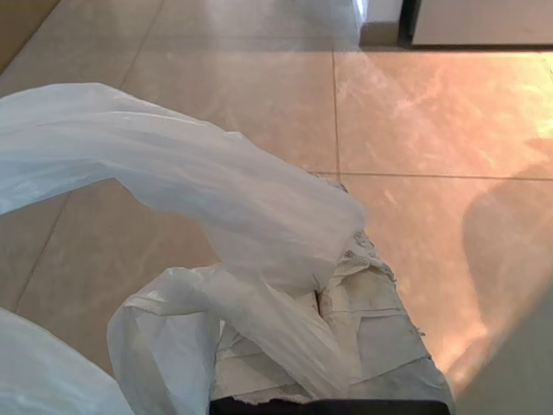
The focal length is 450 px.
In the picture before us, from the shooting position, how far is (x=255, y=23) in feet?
5.00

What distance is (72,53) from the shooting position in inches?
56.07

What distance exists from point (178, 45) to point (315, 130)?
0.61 metres

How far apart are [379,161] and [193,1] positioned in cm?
104.3

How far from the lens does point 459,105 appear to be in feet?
3.93

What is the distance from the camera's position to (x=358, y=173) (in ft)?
3.39

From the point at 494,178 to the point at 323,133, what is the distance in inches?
16.06

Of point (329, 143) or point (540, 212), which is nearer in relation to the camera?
point (540, 212)

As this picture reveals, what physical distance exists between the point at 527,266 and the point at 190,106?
88.9 centimetres

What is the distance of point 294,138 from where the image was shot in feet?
3.67

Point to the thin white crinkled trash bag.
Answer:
[49,191]

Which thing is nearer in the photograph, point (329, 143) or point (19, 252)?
point (19, 252)

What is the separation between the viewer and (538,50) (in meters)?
1.37

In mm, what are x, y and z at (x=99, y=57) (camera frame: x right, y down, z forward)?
(-564, -476, 1401)

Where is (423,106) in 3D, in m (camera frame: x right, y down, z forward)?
(0.390, -0.270, 1.202)

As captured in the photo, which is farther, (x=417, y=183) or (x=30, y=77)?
(x=30, y=77)

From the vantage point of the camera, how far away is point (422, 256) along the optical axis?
2.883 ft

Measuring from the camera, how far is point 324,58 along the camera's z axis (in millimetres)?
1366
